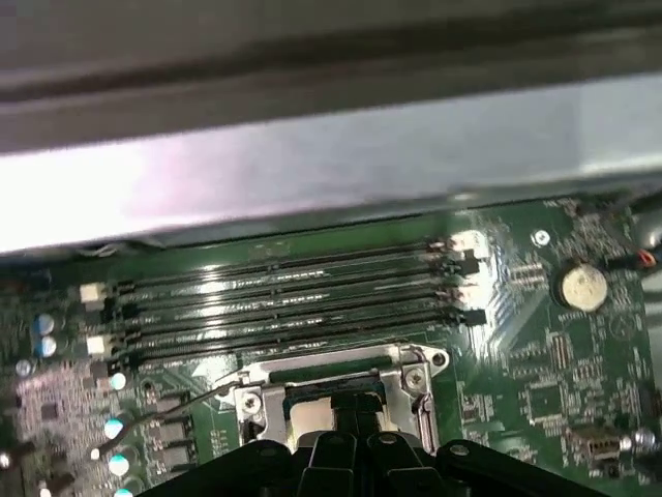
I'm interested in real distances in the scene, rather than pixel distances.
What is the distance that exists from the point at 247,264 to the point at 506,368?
124 millimetres

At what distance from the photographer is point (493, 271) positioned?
0.597 ft

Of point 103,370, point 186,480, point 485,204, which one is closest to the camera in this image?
point 186,480

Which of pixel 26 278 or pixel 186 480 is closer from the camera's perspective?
pixel 186 480

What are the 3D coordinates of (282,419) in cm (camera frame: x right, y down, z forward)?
(-1.9, 6.9, 17.1)

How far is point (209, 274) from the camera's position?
17.7cm

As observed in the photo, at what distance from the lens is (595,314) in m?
0.184

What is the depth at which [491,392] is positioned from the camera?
0.182 meters

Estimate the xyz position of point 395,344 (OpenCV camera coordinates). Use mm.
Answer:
(29, 39, 179)

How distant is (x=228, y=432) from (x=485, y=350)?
0.119 metres

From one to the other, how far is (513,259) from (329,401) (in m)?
0.102

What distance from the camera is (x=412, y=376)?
17.6cm

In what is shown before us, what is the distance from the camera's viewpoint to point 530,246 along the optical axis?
7.19 inches

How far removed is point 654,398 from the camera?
0.595 feet

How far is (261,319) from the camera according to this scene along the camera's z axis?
178 millimetres

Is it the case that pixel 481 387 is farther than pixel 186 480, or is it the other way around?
pixel 481 387

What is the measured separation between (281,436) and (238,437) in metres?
0.023

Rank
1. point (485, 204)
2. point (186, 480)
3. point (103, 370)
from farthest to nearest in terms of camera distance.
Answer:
point (485, 204) > point (103, 370) > point (186, 480)

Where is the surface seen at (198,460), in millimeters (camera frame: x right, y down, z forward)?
(-58, 90, 178)

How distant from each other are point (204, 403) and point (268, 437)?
0.032m

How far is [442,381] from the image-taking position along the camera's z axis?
7.14 inches

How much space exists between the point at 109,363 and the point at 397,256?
0.125m
